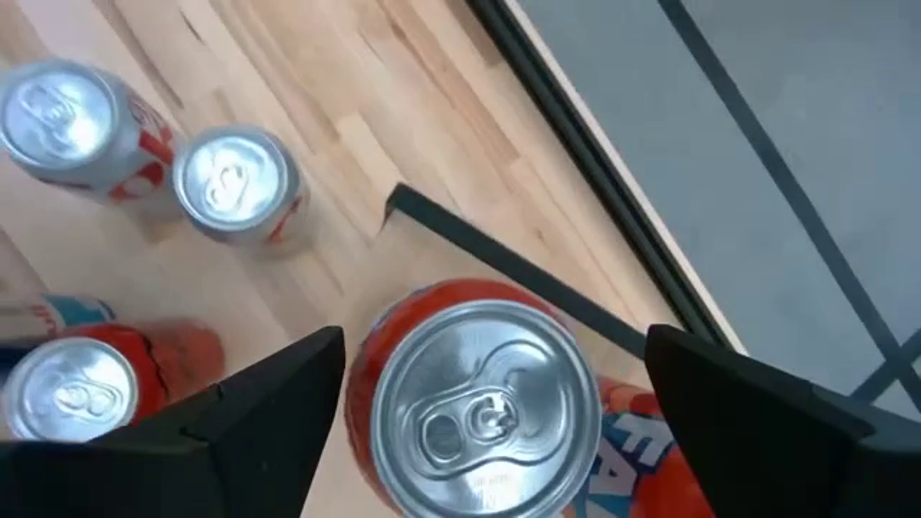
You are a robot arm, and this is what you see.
When pixel columns are numbered from the right, which object has the smaller column index, the silver can @ (241,189) or the red can @ (101,376)? Answer in JSON.
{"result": "the silver can"}
If the picture loses rows of pixels from its top, does the silver can @ (241,189) outlast the red can @ (101,376)? Answer in JSON.
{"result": "no"}
Between the red can @ (101,376) and the silver can @ (241,189), which would min() with key set to pixel x return, the red can @ (101,376) or the silver can @ (241,189)? Answer in JSON.
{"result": "the red can"}
Which of the silver can @ (241,189) or the red can @ (101,376) survives longer if the picture is cropped downward from its top? Answer in JSON.
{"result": "the red can"}
